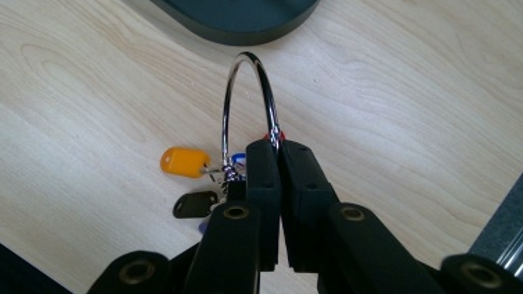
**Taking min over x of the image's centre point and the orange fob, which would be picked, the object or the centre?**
the object

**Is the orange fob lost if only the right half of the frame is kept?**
yes

